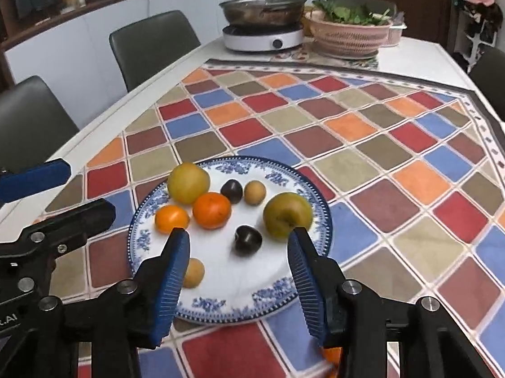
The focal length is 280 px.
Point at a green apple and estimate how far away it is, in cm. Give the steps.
Location: (287, 215)
Endpoints: (264, 224), (310, 204)
Size in the image = sqrt((310 - 264)^2 + (224 - 204)^2) = 50 px
Actual size ≈ 4.7 cm
Distance = focal length * actual size / size in the image = 280 * 4.7 / 50 = 26.3 cm
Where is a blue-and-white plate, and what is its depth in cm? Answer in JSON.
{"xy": [234, 316], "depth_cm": 20.1}
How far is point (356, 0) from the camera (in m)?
1.04
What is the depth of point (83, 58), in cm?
95.2
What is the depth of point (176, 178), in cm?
29.9
